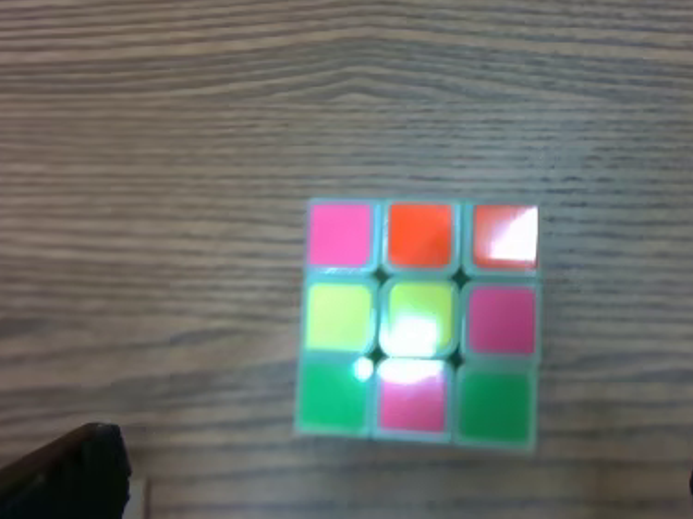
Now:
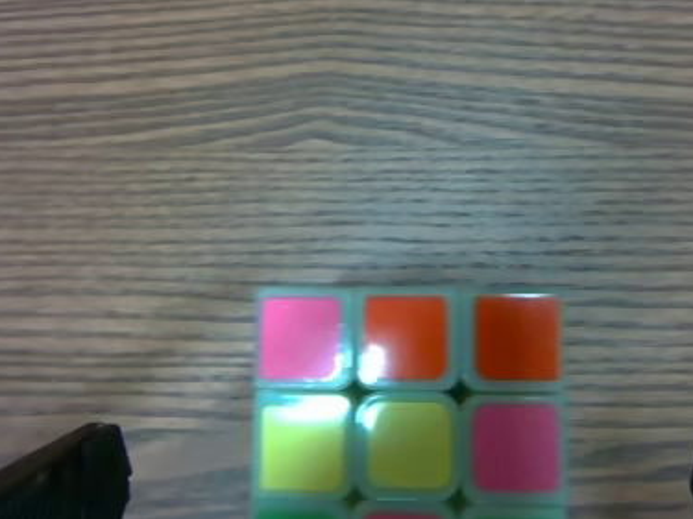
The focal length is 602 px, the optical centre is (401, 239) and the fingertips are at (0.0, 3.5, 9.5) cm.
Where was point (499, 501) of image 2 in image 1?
[487, 360]
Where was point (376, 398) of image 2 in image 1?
[396, 280]
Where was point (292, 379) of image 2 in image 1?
[333, 266]
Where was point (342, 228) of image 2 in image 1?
[377, 167]
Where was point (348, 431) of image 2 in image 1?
[374, 305]
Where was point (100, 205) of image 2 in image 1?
[177, 146]
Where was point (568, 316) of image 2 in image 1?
[562, 242]
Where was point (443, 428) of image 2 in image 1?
[446, 304]
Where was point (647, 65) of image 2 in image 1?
[643, 31]
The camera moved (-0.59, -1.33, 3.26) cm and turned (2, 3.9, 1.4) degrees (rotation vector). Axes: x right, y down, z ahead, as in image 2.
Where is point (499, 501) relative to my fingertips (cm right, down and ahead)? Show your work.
Same point in image 1: (487, 360)
Lens distortion: small
Without the rotation = (487, 360) rotated by (-2, -3.9, -1.4) degrees = (449, 379)
Disparity in y = 379 - 501 = -122 px
Pixels from centre = 379 - 239 = 140 px
Depth = (focal length · move down - pixels from centre · move ahead) / disparity = (602 · (-1.33) - 140 · 3.26) / (-122) = (-800.66 - 456.4) / (-122) = -1257.06 / (-122) = 10.3 cm
Right of the camera = (x - centre x) · depth / focal length = (499 - 401) · 10.3 / 602 = 1.7 cm
Down from the camera = (y - centre y) · depth / focal length = (501 - 239) · 10.3 / 602 = 4.5 cm
Offset = (right, down, depth) - fingertips = (1.7, 4.5, 10.3) - (0.0, 3.5, 9.5) = (1.7, 1.0, 0.8) cm
Would closing now pinch that exact spot? maybe
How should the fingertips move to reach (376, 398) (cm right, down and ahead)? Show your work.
Same point in image 1: (396, 280)
Lens distortion: small
Without the rotation = (396, 280) rotated by (-2, -3.9, -1.4) degrees = (356, 302)
Disparity in y = 302 - 398 = -96 px
Pixels from centre = 302 - 239 = 63 px
Depth = (focal length · move down - pixels from centre · move ahead) / disparity = (602 · (-1.33) - 63 · 3.26) / (-96) = (-800.66 - 205.38) / (-96) = -1006.04 / (-96) = 10.5 cm
Right of the camera = (x - centre x) · depth / focal length = (376 - 401) · 10.5 / 602 = -0.4 cm
Down from the camera = (y - centre y) · depth / focal length = (398 - 239) · 10.5 / 602 = 2.8 cm
Offset = (right, down, depth) - fingertips = (-0.4, 2.8, 10.5) - (0.0, 3.5, 9.5) = (-0.4, -0.7, 1.0) cm
Would closing now pinch that exact spot? maybe
